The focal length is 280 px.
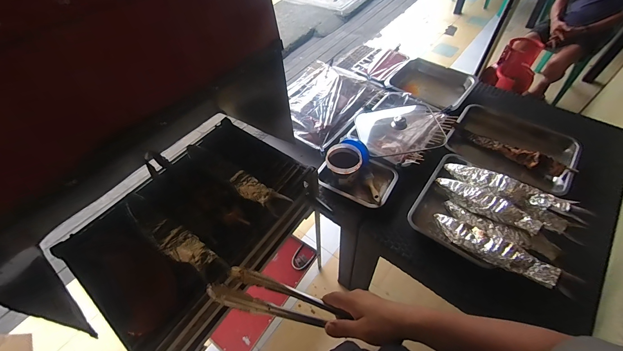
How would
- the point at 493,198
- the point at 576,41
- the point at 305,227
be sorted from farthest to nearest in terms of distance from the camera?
the point at 576,41 → the point at 305,227 → the point at 493,198

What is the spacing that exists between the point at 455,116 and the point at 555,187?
0.416 metres

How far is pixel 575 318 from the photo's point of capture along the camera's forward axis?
66.3 centimetres

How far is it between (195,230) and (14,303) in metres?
0.315

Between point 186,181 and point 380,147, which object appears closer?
point 186,181

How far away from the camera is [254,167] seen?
31.46 inches

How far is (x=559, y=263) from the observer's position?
0.752 metres

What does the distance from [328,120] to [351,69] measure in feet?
1.351

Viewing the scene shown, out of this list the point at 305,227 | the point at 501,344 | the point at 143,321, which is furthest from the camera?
the point at 305,227

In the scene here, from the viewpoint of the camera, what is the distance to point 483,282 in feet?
2.558

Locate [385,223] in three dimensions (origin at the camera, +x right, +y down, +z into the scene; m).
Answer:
(0.239, 0.155, 0.898)

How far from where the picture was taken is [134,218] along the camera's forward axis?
69.7 cm

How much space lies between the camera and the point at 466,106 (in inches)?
45.36

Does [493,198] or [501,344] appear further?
[493,198]

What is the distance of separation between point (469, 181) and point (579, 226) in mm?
294

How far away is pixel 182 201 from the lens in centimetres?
71.9

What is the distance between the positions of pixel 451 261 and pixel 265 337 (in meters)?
0.985

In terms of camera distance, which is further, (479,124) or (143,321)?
(479,124)

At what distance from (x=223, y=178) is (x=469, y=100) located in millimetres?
1061

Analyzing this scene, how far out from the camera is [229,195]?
28.52 inches

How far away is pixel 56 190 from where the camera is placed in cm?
69.6

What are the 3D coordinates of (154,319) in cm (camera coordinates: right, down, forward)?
(-35.9, 32.7, 63.6)

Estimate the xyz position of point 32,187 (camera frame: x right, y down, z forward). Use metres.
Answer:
(-0.631, 0.026, 0.629)
